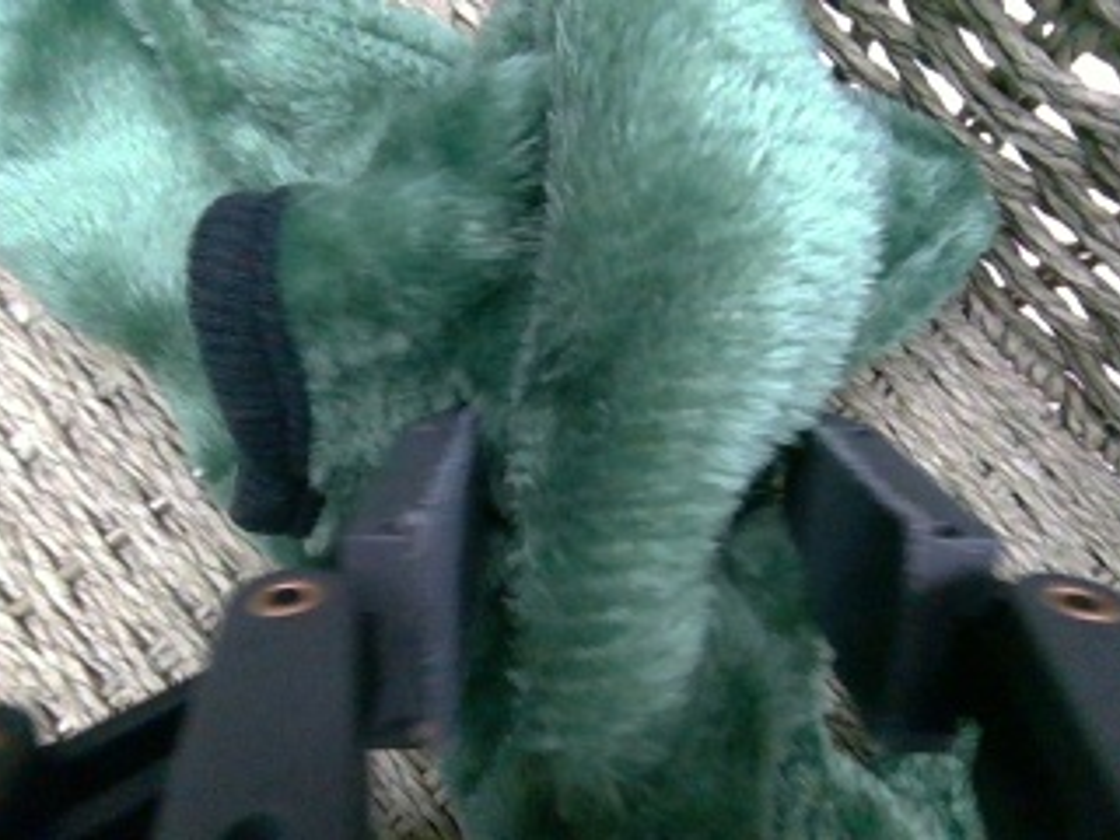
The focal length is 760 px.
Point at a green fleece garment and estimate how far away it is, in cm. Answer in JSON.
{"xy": [621, 232], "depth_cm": 8.6}
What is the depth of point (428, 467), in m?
0.086
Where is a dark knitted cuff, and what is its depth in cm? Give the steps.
Pixel: (250, 358)
Endpoints: (231, 197), (270, 535)
Size in the image = √((270 − 231)² + (535 − 197)²) = 340 px
Physical size ≈ 5.1 cm
Depth = focal length × physical size ÷ size in the image = 760 × 5.1 ÷ 340 = 11.4 cm
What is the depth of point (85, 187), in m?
0.123
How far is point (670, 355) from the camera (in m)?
0.084
